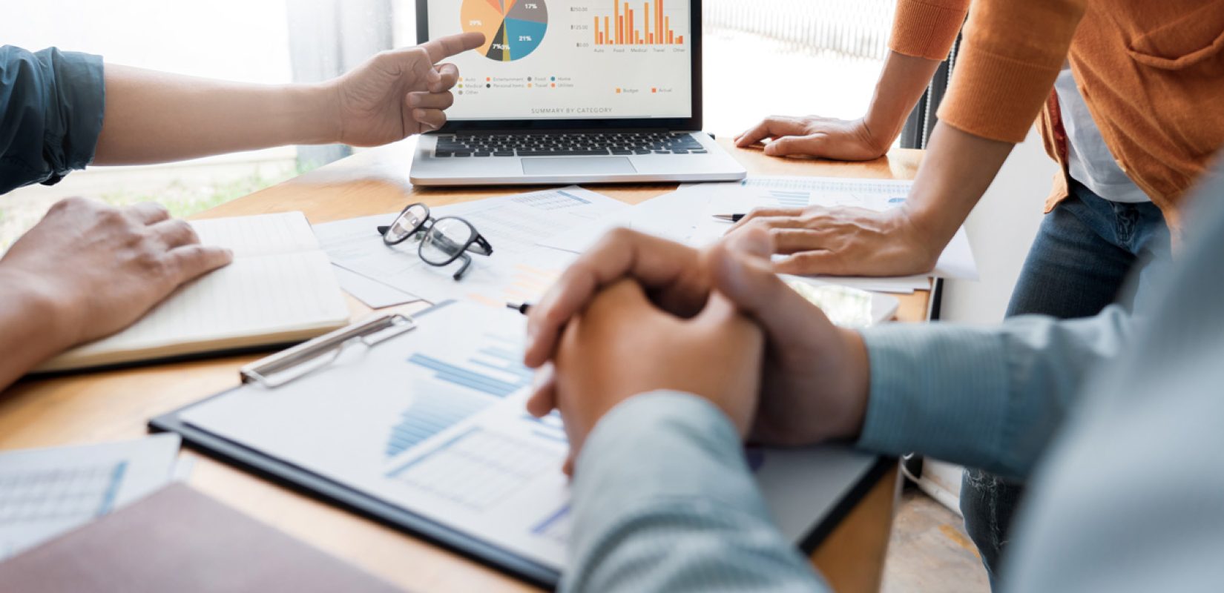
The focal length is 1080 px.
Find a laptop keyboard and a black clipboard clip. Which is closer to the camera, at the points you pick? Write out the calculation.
Laptop keyboard: at (566, 144), depth ≈ 106.3 cm
Black clipboard clip: at (323, 350), depth ≈ 59.5 cm
Depths: 59.5 < 106.3
Closer: black clipboard clip
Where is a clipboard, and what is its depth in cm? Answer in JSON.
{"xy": [387, 509], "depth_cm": 47.0}
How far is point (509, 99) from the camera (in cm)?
110.1
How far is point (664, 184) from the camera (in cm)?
98.1
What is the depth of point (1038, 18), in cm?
72.8
